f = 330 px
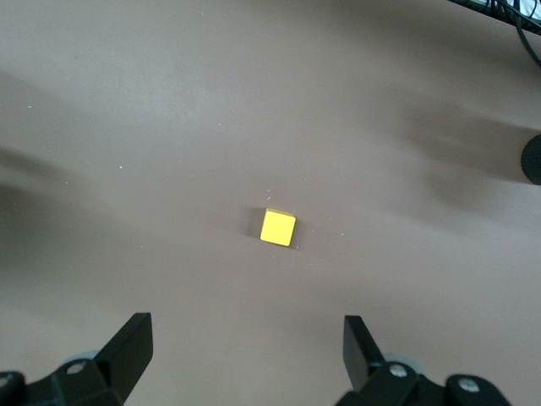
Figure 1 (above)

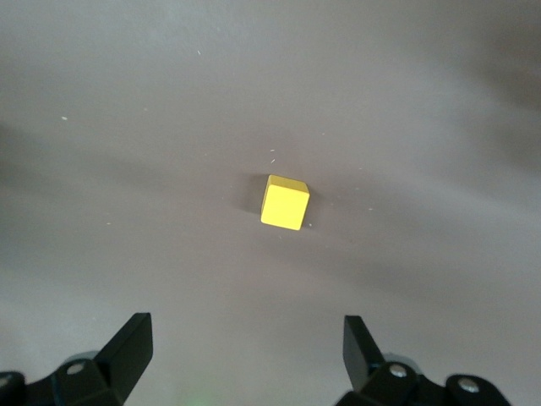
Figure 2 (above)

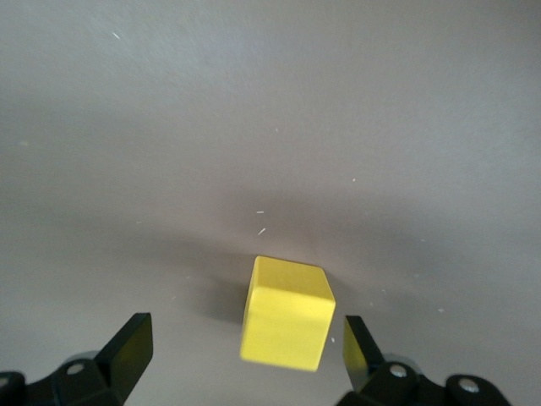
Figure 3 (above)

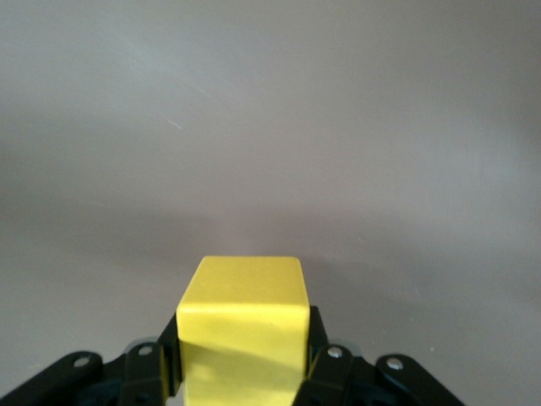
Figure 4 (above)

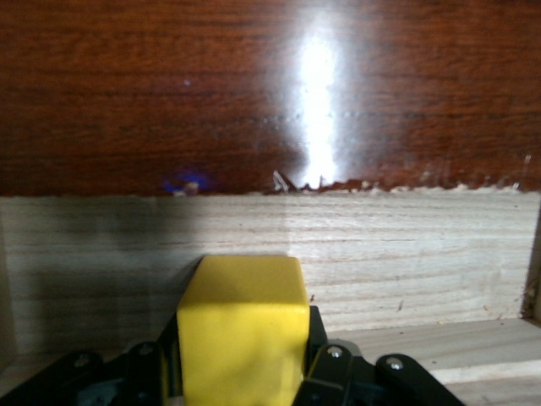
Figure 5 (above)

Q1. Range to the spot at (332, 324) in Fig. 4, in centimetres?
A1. 28.4 cm

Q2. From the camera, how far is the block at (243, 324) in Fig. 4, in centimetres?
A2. 12.2 cm

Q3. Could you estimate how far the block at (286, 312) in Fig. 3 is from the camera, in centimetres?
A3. 19.0 cm

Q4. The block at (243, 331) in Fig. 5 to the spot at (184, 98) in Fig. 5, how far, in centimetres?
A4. 8.5 cm

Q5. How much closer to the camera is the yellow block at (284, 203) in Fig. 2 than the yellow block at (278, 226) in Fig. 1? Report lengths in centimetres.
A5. 15.0 cm

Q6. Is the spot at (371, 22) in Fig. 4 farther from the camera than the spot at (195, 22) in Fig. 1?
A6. No

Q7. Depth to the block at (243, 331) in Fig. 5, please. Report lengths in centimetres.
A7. 12.1 cm

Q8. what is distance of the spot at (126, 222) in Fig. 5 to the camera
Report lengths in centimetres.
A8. 16.0 cm

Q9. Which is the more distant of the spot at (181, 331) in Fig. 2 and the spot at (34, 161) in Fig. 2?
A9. The spot at (181, 331) in Fig. 2

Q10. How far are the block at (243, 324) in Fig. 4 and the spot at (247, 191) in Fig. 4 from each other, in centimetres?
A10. 15.4 cm

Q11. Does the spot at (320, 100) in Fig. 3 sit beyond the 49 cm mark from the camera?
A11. No

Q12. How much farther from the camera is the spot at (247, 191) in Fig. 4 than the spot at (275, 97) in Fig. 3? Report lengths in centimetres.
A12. 5.7 cm

